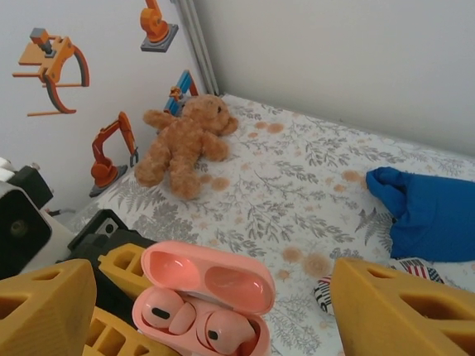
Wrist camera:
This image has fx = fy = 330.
Operator: So how long's the case lid?
A) 0.216 meters
B) 0.031 meters
C) 0.113 meters
D) 0.059 meters
Robot: D) 0.059 meters
Operator: Can you estimate how wide the case lid actually is? (Unit: m)
Robot: 0.020 meters.
Operator: From the camera, how far is the case lid?
A) 0.132 meters
B) 0.462 meters
C) 0.247 meters
D) 0.863 meters
Robot: A) 0.132 meters
Operator: Tell me how far into the scene the teddy bear sits, measured from the camera.
A) 1.660 meters
B) 1.105 meters
C) 0.736 meters
Robot: C) 0.736 meters
Operator: how far away is the case lid at (237,281) from the earbud at (165,310)
A) 0.032 meters
B) 0.065 meters
C) 0.135 meters
Robot: A) 0.032 meters
